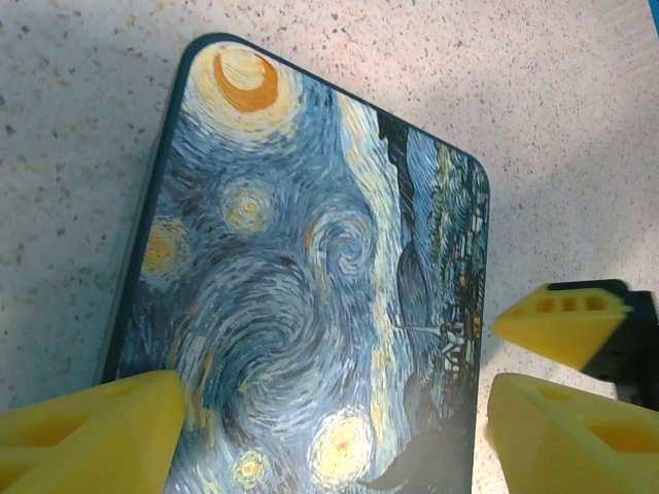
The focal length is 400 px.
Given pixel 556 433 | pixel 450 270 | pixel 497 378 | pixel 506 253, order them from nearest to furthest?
pixel 556 433 → pixel 497 378 → pixel 450 270 → pixel 506 253

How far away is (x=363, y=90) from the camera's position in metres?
0.24

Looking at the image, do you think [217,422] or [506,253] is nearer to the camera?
[217,422]

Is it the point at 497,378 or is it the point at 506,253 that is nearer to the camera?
the point at 497,378

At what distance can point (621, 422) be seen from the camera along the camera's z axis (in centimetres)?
6.9

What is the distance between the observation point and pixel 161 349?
0.311ft

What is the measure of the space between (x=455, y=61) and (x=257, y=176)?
0.23 metres

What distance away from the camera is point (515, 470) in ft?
0.27

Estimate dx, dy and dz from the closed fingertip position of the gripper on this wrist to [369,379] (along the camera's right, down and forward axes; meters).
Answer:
(0.011, 0.008, 0.034)

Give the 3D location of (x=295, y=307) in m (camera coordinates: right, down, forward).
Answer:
(-0.010, 0.017, 0.115)

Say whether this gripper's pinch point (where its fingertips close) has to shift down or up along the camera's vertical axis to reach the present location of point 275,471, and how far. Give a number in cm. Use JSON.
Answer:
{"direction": "down", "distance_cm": 2.6}

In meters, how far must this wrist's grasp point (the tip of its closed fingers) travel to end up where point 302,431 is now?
0.03

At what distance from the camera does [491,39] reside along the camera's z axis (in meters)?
0.31

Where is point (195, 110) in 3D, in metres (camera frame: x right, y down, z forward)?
(-0.035, -0.036, 0.105)

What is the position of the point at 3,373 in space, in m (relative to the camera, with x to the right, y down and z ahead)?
(-0.114, 0.044, 0.138)

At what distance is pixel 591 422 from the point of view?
0.223 feet

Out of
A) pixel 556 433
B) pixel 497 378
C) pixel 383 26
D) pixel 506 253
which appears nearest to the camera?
pixel 556 433

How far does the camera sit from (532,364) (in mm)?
296

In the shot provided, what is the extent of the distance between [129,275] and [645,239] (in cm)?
50.0

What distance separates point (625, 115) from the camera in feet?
1.39

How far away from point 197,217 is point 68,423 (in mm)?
52

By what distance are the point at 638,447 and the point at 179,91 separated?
0.405 feet

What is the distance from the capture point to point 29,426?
6.7 cm

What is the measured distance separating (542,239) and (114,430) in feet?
1.08

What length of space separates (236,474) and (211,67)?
4.22 inches

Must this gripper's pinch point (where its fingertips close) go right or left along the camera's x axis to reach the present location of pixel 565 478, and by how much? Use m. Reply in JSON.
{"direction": "right", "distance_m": 0.037}

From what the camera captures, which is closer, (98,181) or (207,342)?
(207,342)
